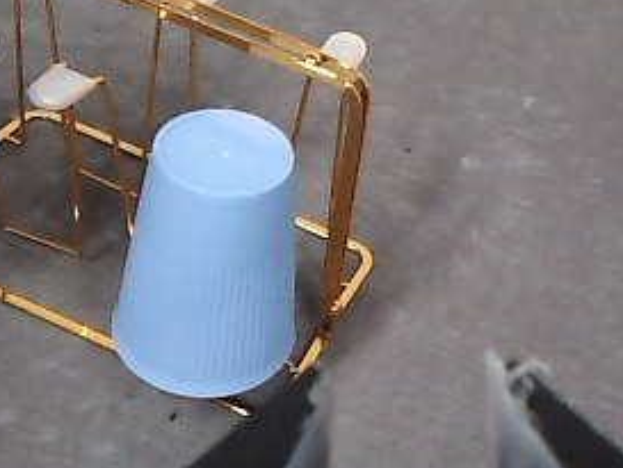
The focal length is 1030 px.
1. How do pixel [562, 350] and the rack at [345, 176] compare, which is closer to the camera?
the rack at [345, 176]
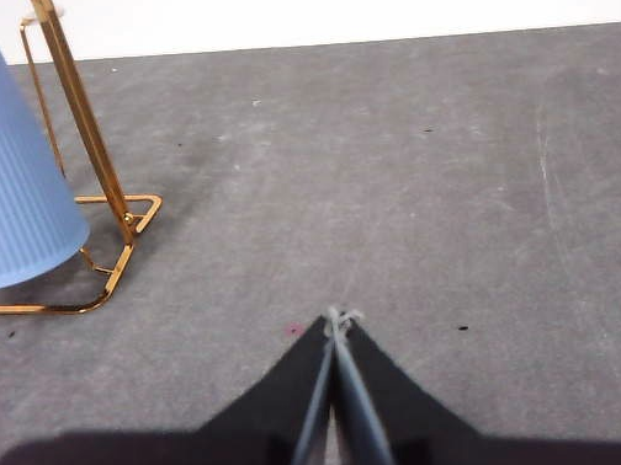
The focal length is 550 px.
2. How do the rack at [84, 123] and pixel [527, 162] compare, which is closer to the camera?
the rack at [84, 123]
